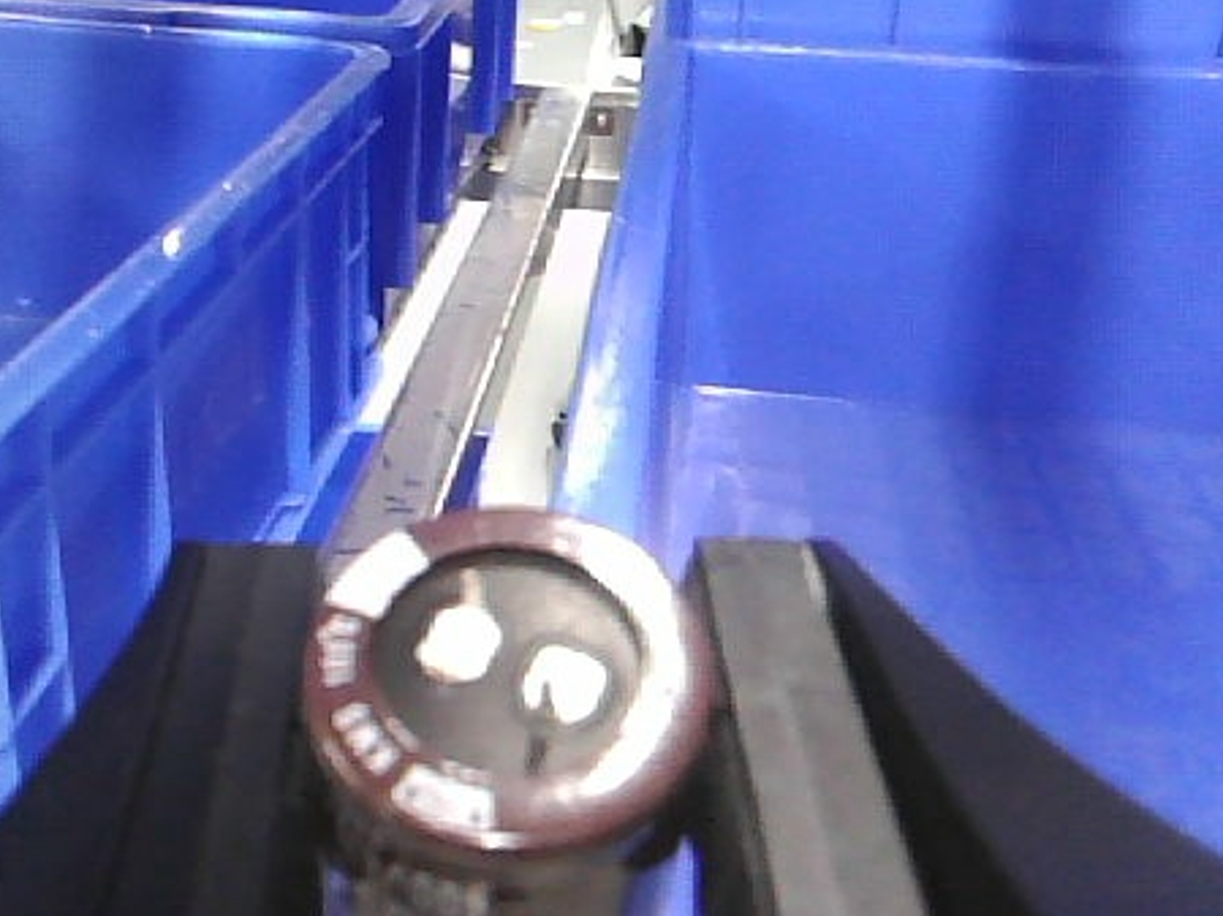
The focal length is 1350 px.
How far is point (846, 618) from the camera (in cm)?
9.8
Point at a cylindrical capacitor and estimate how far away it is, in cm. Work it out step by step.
Location: (506, 670)
Opposite edges: (311, 739), (705, 739)
Apparent span = 705 − 311 = 394 px
Physical span ≈ 2.6 cm
Depth = focal length × physical span / apparent span = 1350 × 2.6 / 394 = 8.9 cm
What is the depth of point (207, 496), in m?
0.437
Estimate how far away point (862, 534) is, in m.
0.524
